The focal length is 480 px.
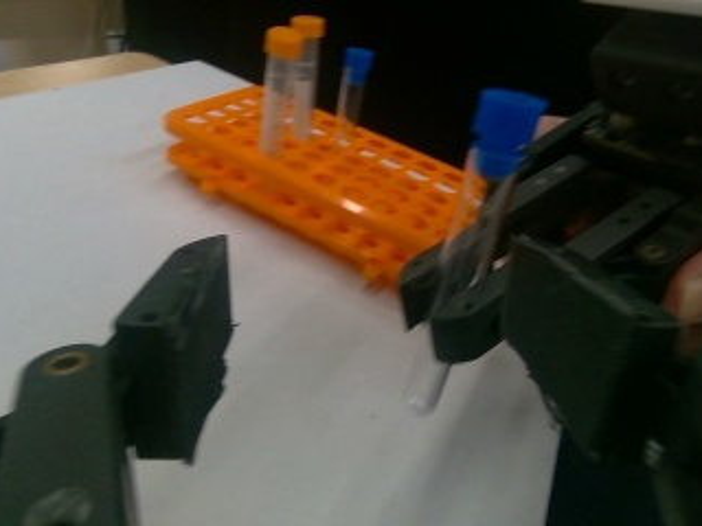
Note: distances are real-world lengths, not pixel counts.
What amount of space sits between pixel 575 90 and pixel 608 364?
926mm

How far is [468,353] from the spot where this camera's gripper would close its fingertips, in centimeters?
5.0

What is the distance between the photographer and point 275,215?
0.333 metres

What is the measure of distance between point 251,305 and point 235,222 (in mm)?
84

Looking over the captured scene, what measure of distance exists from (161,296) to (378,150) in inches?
12.48

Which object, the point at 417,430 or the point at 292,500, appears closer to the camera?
the point at 292,500

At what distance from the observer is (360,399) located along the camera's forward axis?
9.73 inches

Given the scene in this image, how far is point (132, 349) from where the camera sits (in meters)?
0.072

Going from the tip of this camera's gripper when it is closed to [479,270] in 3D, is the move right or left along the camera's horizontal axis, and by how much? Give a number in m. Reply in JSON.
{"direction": "right", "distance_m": 0.036}

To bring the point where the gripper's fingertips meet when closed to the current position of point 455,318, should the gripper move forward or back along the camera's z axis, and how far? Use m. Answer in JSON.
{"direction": "forward", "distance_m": 0.025}

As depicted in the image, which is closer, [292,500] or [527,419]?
[292,500]

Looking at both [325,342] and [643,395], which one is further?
[325,342]

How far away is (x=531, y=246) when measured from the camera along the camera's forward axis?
0.094 metres

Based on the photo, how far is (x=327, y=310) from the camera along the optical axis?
0.293 metres

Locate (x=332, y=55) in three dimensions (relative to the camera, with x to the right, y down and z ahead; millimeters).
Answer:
(-47, -501, 1149)

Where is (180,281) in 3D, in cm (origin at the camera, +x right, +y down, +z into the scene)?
(-3.1, 0.3, 8.4)

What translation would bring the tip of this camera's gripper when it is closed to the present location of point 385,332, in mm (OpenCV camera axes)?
(18, 34, 177)

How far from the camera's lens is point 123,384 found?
0.072 metres

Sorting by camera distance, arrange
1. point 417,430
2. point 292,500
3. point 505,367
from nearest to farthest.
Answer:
point 292,500 → point 417,430 → point 505,367

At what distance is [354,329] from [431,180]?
0.136 meters

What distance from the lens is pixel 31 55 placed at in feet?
4.955

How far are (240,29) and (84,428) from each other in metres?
1.408

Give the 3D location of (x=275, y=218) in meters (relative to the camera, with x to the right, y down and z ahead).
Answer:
(-0.054, -0.032, 0.336)

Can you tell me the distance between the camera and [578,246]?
0.154 meters

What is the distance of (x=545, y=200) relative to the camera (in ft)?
0.601

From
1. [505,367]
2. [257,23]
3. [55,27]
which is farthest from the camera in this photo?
[55,27]
